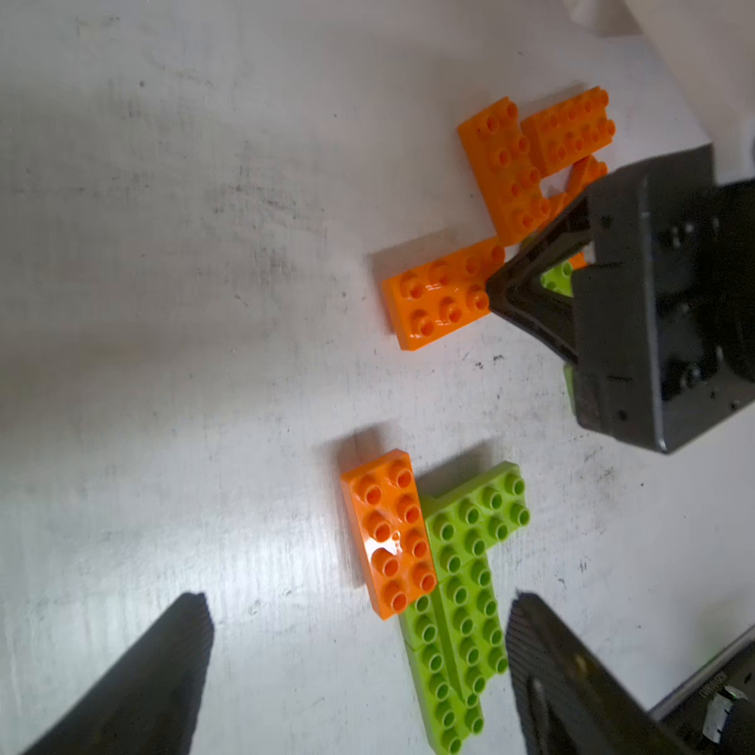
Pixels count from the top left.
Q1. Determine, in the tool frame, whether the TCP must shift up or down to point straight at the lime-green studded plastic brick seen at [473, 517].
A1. down

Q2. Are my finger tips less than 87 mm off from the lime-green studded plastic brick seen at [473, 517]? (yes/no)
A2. no

